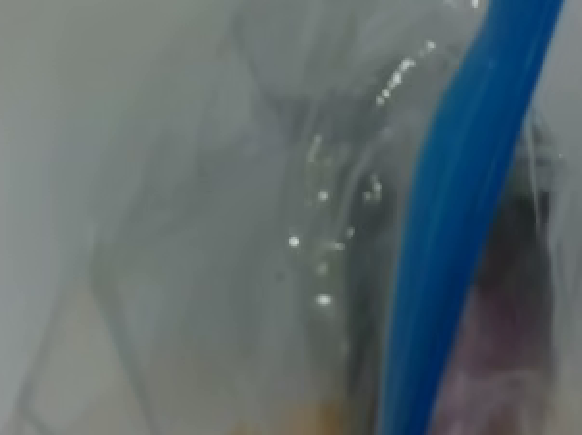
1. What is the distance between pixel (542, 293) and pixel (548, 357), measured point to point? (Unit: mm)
14 millimetres
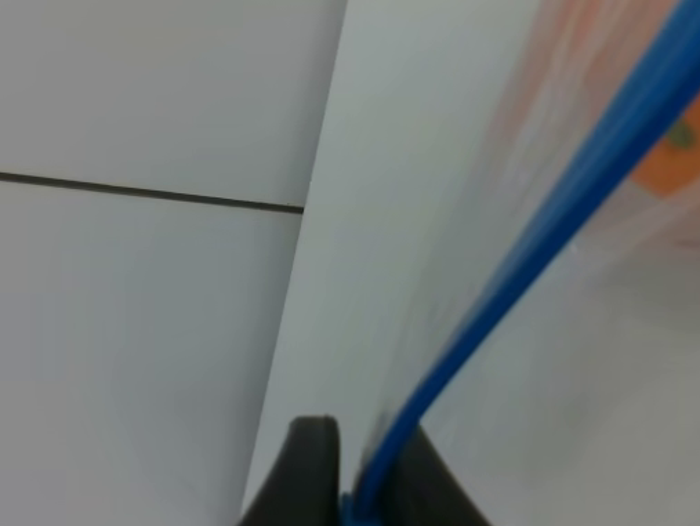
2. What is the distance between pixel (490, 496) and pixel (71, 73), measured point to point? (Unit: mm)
207 millimetres
